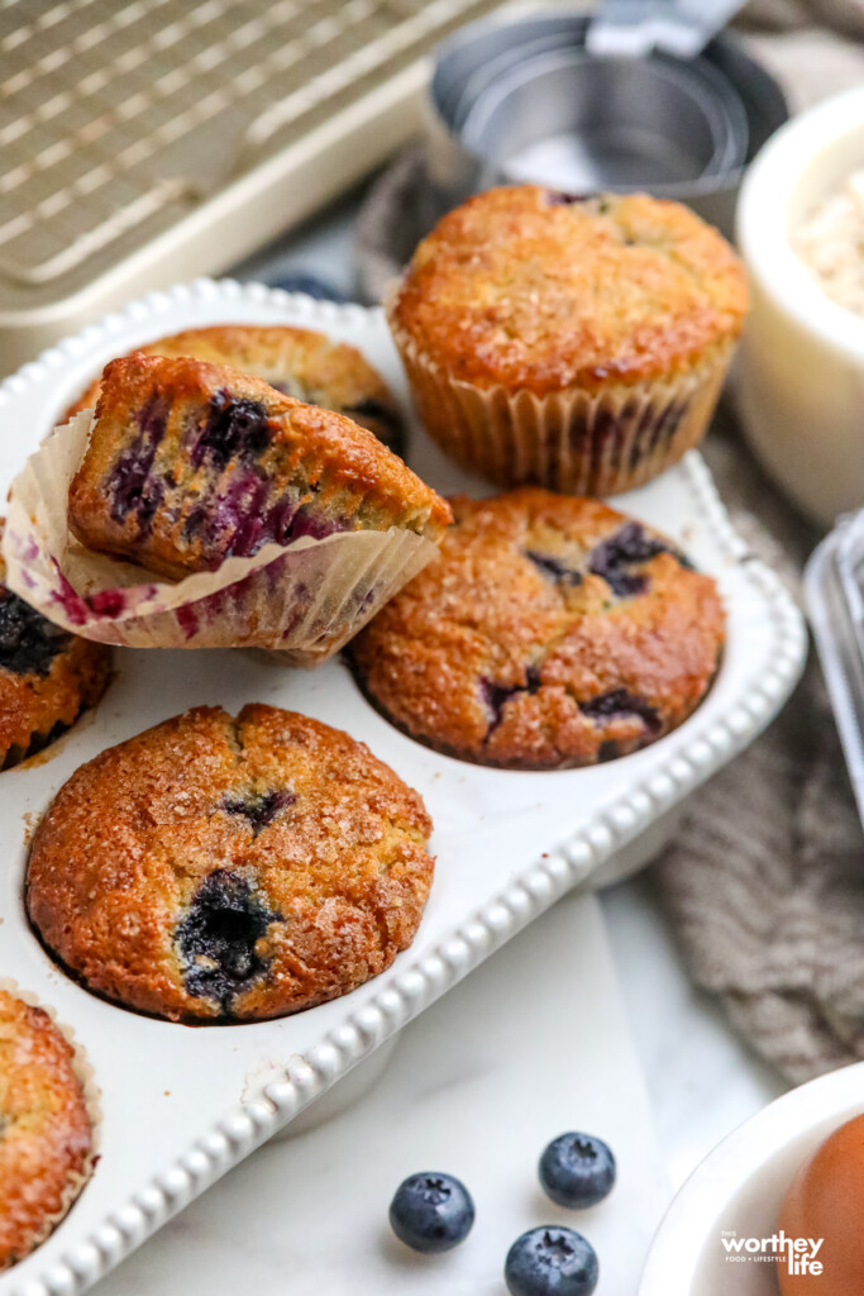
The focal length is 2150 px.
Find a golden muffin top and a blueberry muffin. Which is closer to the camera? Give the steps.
Golden muffin top: pixel (569, 289), depth ≈ 44.3 cm
Blueberry muffin: pixel (232, 868), depth ≈ 38.7 cm
Compare the depths: 38.7 < 44.3
Answer: blueberry muffin
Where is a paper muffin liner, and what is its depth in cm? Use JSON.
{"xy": [564, 425], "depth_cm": 44.2}
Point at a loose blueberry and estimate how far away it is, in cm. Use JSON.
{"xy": [432, 1211], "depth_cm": 40.2}
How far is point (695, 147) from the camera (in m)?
0.578
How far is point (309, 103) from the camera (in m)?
0.561
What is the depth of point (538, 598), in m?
0.432
